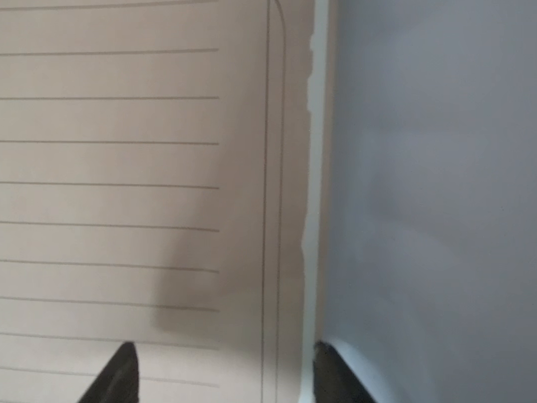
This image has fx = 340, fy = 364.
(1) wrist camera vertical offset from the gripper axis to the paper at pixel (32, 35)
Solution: I'd say 3.0 in up.
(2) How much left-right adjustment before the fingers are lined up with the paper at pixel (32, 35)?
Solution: Something like 2.2 in to the left.
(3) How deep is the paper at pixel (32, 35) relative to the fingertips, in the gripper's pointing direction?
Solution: Around 1.5 in to go.
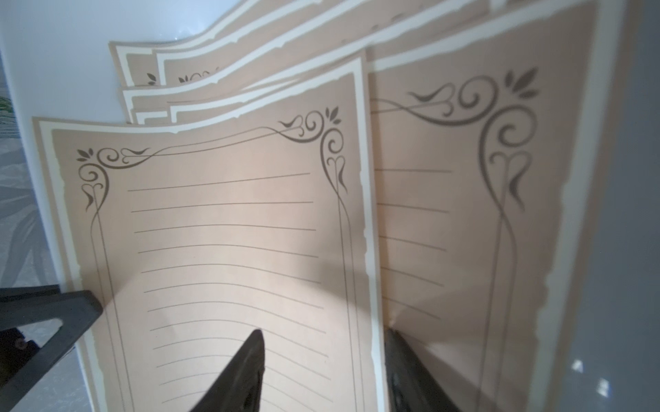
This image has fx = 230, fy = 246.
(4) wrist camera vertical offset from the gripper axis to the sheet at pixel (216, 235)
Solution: I'd say 0.5 in up.
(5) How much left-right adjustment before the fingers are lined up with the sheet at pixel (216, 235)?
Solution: Something like 2.5 in to the left.
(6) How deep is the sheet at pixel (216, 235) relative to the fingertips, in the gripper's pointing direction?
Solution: Around 2.0 in to go.
